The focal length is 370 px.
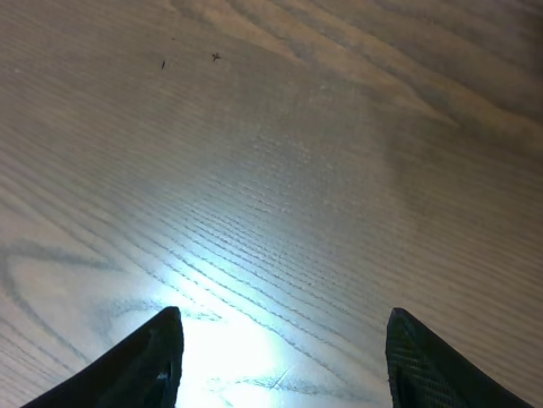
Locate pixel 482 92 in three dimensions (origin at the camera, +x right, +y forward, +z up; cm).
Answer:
(12.8, 21.7, 6.8)

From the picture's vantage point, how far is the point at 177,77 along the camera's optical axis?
254 mm

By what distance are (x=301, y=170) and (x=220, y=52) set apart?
0.097m

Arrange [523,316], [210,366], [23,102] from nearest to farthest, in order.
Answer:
[523,316] < [210,366] < [23,102]

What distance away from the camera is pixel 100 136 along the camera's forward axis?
0.267m

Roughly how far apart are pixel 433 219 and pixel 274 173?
0.345 ft

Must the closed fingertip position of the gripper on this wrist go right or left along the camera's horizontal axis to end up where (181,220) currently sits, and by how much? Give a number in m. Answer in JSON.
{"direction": "left", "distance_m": 0.065}

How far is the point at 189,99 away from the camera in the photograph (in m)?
0.253

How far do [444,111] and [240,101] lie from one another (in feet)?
0.427

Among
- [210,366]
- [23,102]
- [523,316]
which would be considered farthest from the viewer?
[23,102]

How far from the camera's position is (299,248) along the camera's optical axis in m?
0.242

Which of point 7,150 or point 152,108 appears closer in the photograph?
point 152,108

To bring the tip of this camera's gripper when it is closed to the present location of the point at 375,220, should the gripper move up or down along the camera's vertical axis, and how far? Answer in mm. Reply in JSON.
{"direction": "up", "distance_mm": 24}

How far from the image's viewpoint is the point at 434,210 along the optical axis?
22.5 centimetres

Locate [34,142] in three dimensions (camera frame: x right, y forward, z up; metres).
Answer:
(-0.176, 0.277, 0.046)

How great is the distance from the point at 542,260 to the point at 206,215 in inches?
8.40

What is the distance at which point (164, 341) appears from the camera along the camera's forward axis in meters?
0.087

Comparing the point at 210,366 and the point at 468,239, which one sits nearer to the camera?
the point at 468,239

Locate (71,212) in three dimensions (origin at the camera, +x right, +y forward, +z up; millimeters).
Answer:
(-146, 273, -6)

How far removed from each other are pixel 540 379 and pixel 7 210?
0.384m

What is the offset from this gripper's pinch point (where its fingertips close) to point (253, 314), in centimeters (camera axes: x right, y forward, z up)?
(-1.5, 15.5, -4.0)

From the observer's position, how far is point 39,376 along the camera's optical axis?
0.284 meters

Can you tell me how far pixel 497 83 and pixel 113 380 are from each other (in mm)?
246

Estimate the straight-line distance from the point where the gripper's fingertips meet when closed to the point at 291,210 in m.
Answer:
0.151

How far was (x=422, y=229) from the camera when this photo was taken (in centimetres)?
22.7

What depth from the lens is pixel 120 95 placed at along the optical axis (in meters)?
0.262
